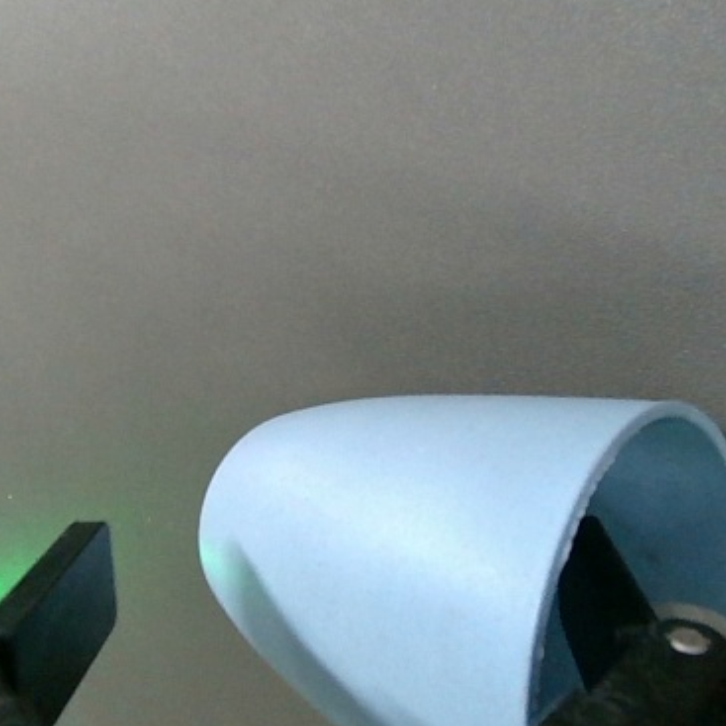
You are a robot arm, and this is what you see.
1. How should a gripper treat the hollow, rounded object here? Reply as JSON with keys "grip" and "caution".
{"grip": "hold it by the wall near the open rim, with one finger inside and one outside", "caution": "squeeze gently and keep it from rolling"}
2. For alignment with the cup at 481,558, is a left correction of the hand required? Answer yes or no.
no
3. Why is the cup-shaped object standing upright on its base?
It isn't; it's lying on its side.
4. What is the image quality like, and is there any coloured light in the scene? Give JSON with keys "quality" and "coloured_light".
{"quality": "somewhat soft and grainy", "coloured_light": "a green glow at the left edge"}
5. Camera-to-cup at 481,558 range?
112 mm
